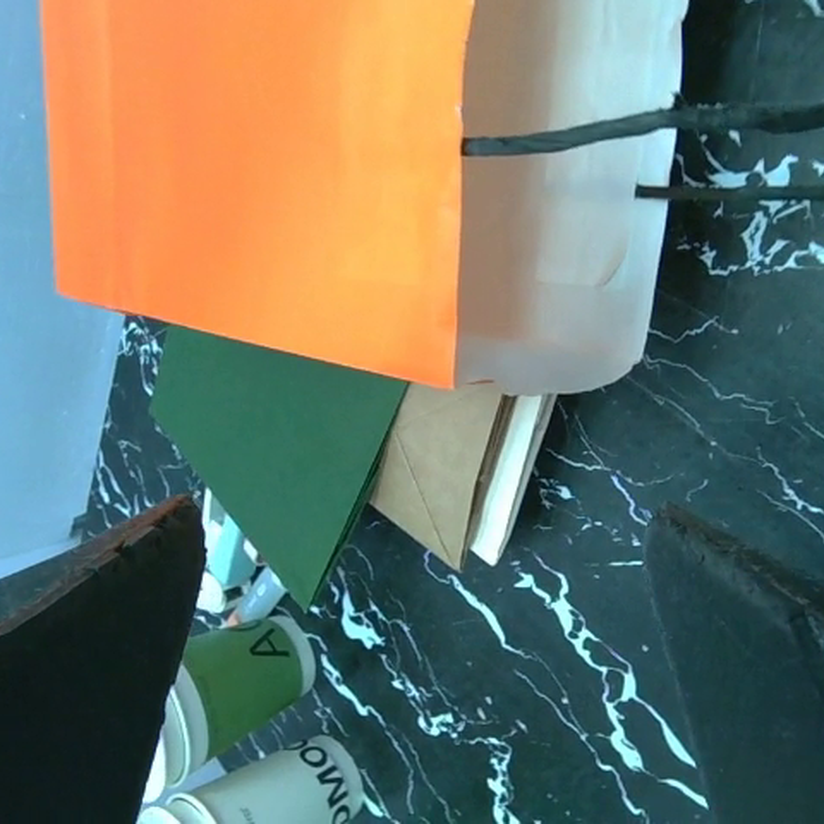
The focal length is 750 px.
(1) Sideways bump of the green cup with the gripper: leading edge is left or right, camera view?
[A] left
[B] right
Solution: [A]
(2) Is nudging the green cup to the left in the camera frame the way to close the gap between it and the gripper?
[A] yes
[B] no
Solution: [B]
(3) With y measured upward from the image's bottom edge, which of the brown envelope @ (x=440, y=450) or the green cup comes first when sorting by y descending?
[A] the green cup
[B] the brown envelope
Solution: [B]
